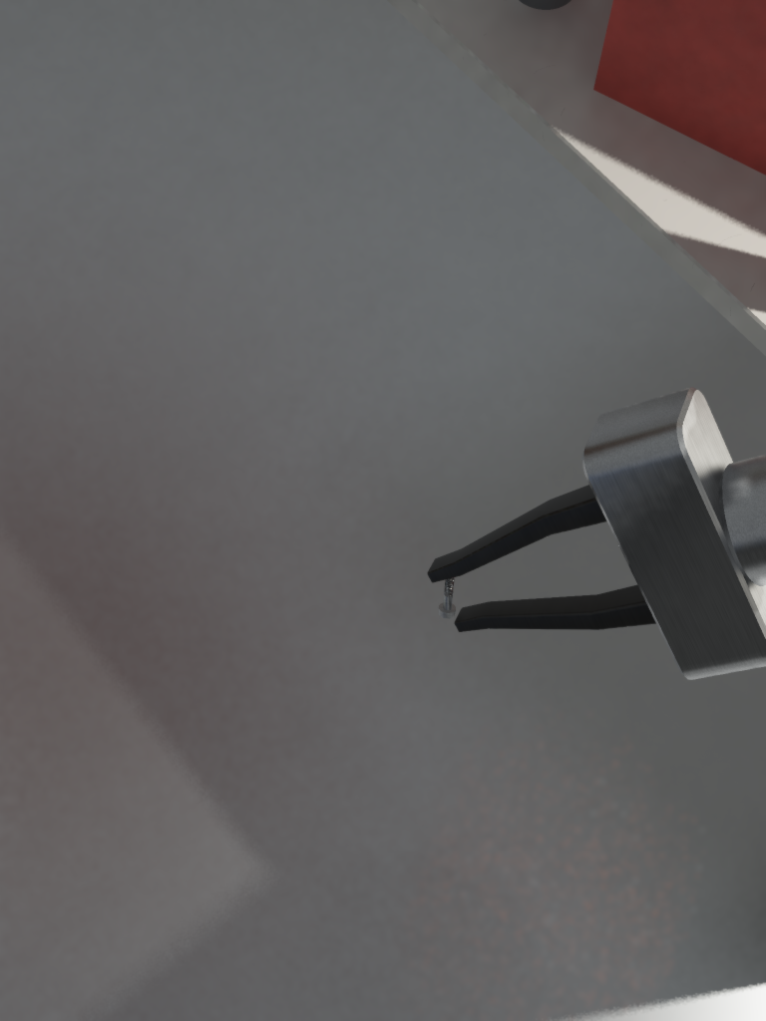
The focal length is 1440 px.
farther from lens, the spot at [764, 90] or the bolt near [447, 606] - The spot at [764, 90]
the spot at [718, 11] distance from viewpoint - 1043 mm
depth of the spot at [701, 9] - 1051 mm
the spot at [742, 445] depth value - 1792 mm
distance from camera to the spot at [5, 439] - 1776 mm
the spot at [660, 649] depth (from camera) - 1679 mm
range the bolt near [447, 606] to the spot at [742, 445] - 1092 mm
